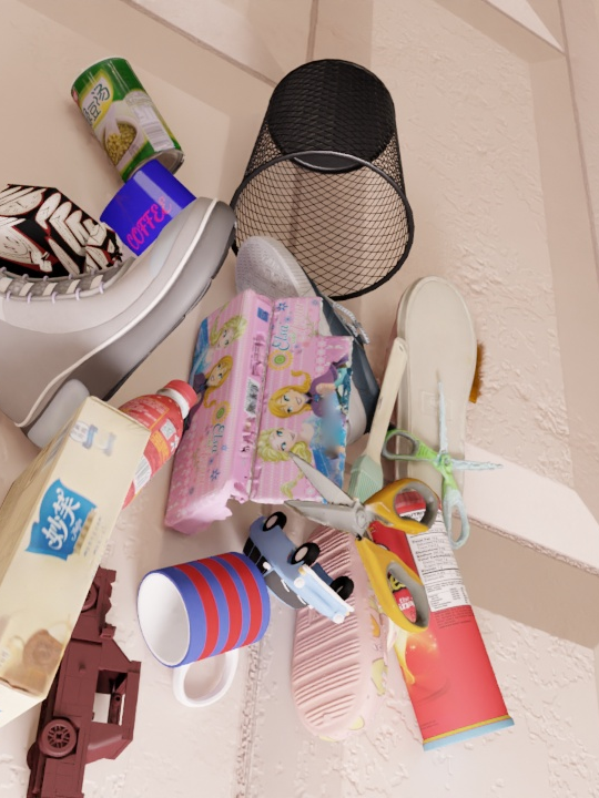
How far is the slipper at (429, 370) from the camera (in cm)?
107.0
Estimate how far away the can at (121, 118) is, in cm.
101.5
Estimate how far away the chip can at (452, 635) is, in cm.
90.7
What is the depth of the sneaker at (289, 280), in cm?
100.2
